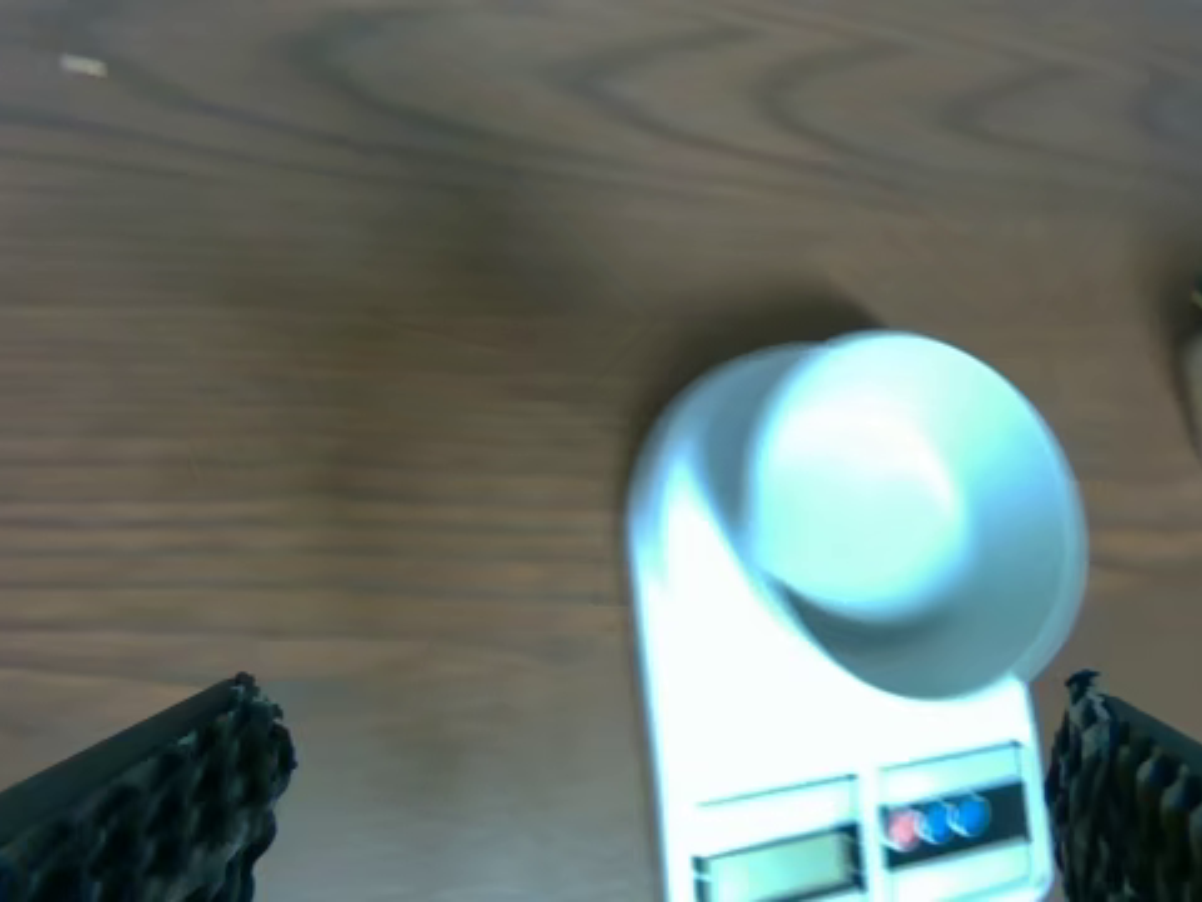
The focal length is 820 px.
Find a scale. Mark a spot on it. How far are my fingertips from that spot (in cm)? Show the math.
Where the fingertips would meet: pixel (666, 740), depth ≈ 9.5 cm
Scale: pixel (850, 775), depth ≈ 29.4 cm
Ahead = object depth - fingertip depth = 29.4 - 9.5 = 19.9 cm
Right of the fingertips ≈ 6.4 cm
Down from the fingertips ≈ 8.3 cm
Straight-line distance = sqrt(ahead^2 + right^2 + down^2) = sqrt(19.9^2 + 6.4^2 + 8.3^2) = 22.5 cm
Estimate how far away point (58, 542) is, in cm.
25.7
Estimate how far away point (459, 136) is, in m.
0.34
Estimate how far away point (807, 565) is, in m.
0.29
